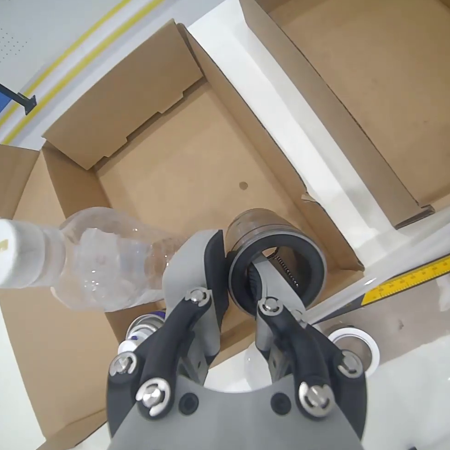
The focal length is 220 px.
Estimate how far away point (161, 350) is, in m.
0.07
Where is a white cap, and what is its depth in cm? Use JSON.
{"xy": [15, 254], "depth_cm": 8.3}
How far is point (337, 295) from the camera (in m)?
0.14
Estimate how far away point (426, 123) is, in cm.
20.8
